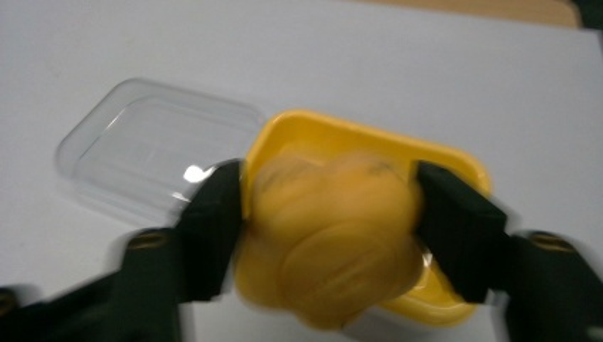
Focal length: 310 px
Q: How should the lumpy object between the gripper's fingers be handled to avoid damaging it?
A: Hold it with a light, steady grip and lower it slowly before letting go.
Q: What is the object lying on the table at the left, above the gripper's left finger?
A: A clear plastic lid or shallow container
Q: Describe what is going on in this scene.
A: A dark two-fingered gripper holds a lumpy yellow-orange object above a yellow container with rounded corners. A clear plastic container or lid lies beside it on a pale tabletop. The held object is blurred, and a brown edge shows at the top of the view.
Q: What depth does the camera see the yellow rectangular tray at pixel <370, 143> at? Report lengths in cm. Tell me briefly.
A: Around 18.1 cm.
